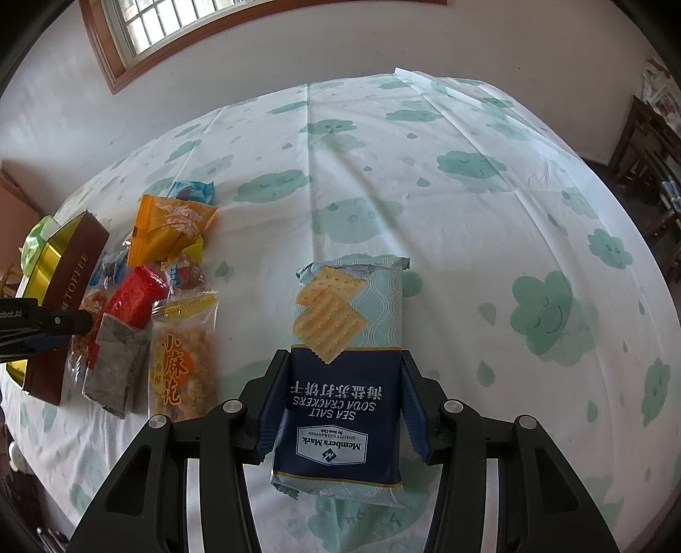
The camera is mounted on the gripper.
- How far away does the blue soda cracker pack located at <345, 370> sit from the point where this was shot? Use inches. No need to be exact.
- 4 in
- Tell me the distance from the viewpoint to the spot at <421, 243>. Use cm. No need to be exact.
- 16 cm
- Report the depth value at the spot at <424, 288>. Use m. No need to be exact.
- 0.15 m
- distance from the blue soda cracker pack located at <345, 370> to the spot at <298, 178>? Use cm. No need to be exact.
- 17 cm
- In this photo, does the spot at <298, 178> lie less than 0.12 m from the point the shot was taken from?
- No
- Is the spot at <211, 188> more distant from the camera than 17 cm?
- Yes
